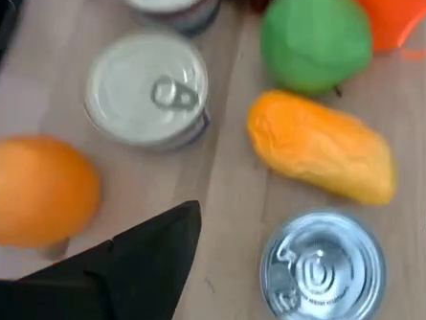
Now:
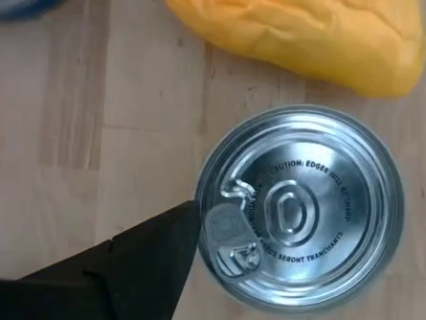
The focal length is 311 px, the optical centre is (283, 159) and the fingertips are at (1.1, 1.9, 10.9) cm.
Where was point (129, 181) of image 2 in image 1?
[215, 249]
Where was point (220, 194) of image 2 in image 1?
[276, 257]
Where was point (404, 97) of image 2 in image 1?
[389, 203]
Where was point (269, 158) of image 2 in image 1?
[305, 238]
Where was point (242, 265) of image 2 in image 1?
[288, 305]
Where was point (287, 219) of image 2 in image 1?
[315, 276]
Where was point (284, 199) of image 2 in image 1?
[314, 263]
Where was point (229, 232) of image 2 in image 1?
[280, 282]
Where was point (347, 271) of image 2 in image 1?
[354, 313]
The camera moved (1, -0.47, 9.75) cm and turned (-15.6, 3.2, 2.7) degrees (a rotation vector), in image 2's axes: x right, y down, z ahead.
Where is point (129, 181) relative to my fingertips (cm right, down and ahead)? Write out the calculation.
Match in image 1: (215, 249)
Lens distortion: small
Corrected for the turn = (215, 249) rotated by (15.6, -3.2, -2.7) degrees = (202, 166)
Parallax in x = 202 − 129 = 73 px
Pixels from centre = 202 − 283 = -81 px
Depth = (focal length × move right − pixels from centre × move ahead) / parallax = (311 × 1 − (-81) × 9.75) / 73 = (311 − (-789.75)) / 73 = 1100.75 / 73 = 15.1 cm
Right of the camera = (x − centre x) × depth / focal length = (129 − 283) × 15.1 / 311 = -7.5 cm
Down from the camera = (y − centre y) × depth / focal length = (181 − 159) × 15.1 / 311 = 1.1 cm
From the fingertips = (right, down, depth) − fingertips = (-7.5, 1.1, 15.1) − (1.1, 1.9, 10.9) = (-8.6, -0.8, 4.2) cm
Between the fingers? no
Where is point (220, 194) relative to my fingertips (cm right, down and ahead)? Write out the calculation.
Match in image 1: (276, 257)
Lens distortion: small
Corrected for the turn = (276, 257) rotated by (15.6, -3.2, -2.7) degrees = (262, 170)
Parallax in x = 262 − 220 = 42 px
Pixels from centre = 262 − 283 = -21 px
Depth = (focal length × move right − pixels from centre × move ahead) / parallax = (311 × 1 − (-21) × 9.75) / 42 = (311 − (-204.75)) / 42 = 515.75 / 42 = 12.3 cm
Right of the camera = (x − centre x) × depth / focal length = (220 − 283) × 12.3 / 311 = -2.5 cm
Down from the camera = (y − centre y) × depth / focal length = (194 − 159) × 12.3 / 311 = 1.4 cm
From the fingertips = (right, down, depth) − fingertips = (-2.5, 1.4, 12.3) − (1.1, 1.9, 10.9) = (-3.6, -0.5, 1.4) cm
Between the fingers? maybe
